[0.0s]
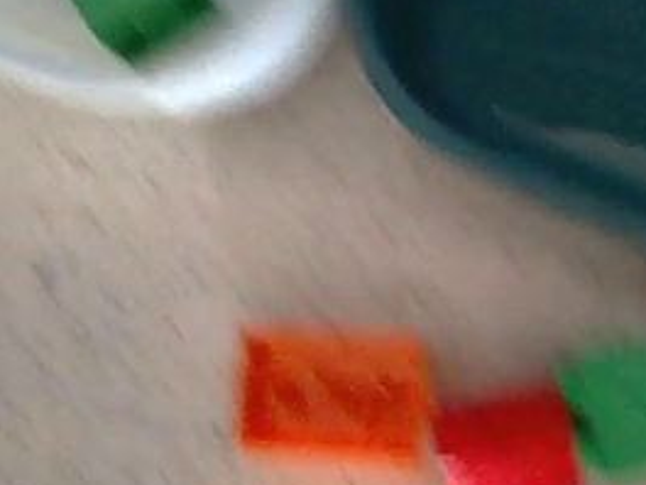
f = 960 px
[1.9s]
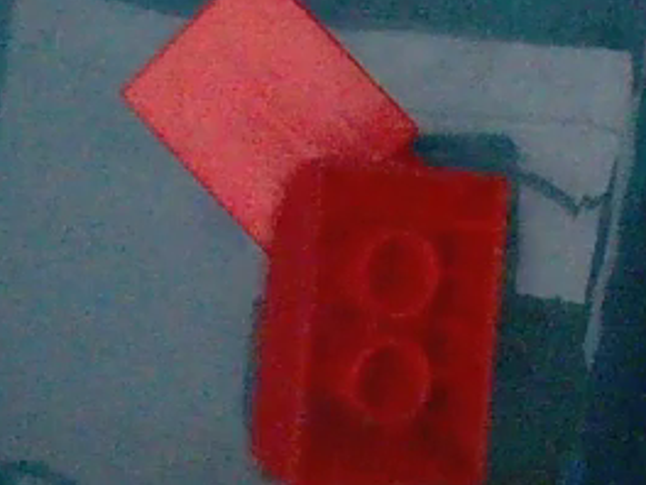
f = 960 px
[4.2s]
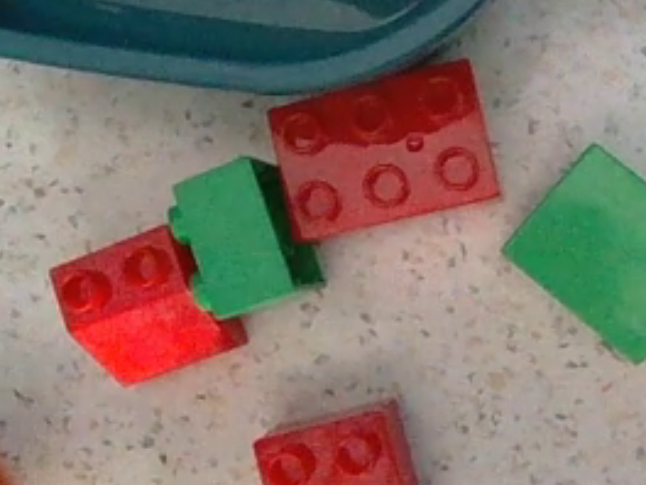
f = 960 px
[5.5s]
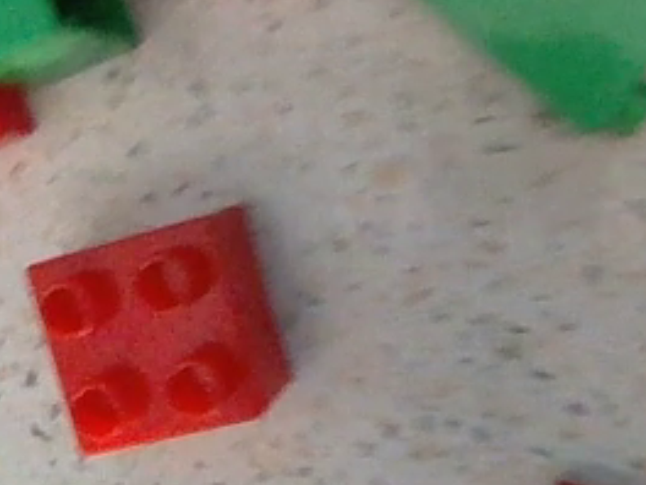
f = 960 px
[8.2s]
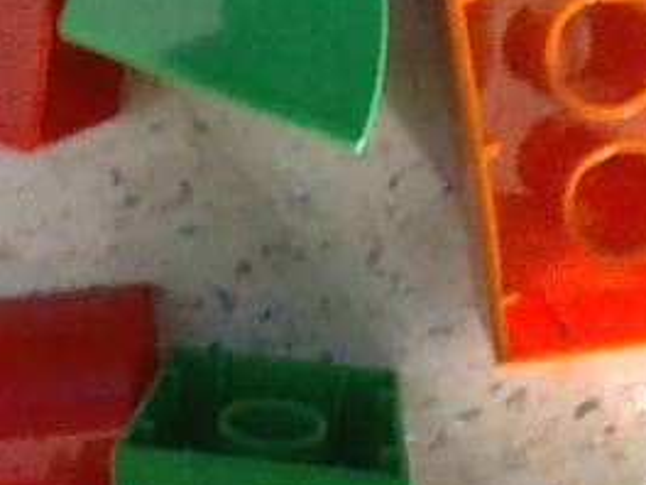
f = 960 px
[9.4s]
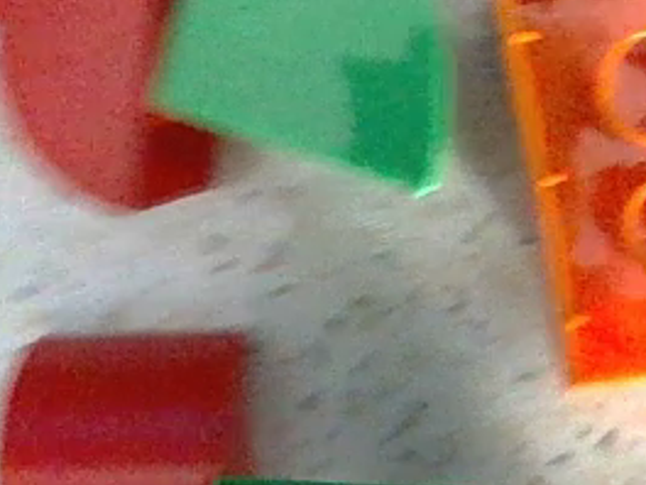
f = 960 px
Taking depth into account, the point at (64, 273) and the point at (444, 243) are 0.06 m apart.
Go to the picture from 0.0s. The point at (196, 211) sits 0.28 m from the camera.
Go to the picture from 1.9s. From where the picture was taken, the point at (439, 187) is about 0.13 m away.
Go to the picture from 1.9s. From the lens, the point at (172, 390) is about 0.17 m away.
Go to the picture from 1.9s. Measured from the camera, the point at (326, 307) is 0.13 m away.
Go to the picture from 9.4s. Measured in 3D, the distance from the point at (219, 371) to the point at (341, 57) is 0.05 m.
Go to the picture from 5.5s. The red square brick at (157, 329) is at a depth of 0.15 m.
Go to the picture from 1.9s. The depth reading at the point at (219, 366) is 0.17 m.
